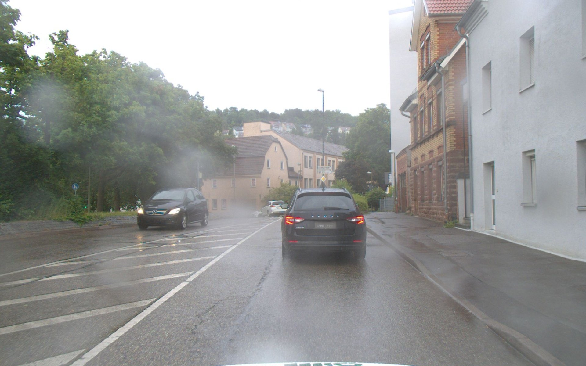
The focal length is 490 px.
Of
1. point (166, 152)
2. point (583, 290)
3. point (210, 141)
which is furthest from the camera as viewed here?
point (210, 141)

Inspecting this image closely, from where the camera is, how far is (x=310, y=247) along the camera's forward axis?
9.28 m

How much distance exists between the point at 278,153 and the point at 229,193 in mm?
9623

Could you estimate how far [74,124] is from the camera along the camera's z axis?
18223mm

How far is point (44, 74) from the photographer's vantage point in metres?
18.3

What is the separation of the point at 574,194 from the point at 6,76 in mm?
18283

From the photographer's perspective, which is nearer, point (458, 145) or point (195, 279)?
point (195, 279)

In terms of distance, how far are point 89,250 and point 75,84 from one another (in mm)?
10397

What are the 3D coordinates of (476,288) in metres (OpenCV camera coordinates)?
(2.67, 1.54, 7.35)

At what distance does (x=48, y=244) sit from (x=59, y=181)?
5779 millimetres

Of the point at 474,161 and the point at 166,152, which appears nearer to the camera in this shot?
the point at 474,161

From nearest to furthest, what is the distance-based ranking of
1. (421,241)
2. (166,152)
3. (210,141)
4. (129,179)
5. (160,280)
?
(160,280), (421,241), (166,152), (129,179), (210,141)

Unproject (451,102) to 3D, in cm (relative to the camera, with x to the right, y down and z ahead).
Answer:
(585, -280, 1876)

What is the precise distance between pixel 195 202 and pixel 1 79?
798cm

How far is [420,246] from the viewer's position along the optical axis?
1184 cm

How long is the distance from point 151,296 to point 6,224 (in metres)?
10.3

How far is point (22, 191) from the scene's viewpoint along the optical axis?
1604cm

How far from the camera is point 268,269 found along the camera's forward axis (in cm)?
925

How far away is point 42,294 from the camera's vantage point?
22.9 ft

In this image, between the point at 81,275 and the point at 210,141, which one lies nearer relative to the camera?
the point at 81,275

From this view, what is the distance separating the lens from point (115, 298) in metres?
6.76

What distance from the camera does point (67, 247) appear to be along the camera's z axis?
12.3 metres

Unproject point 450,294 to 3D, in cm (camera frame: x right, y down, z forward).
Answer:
(223, 159, 719)
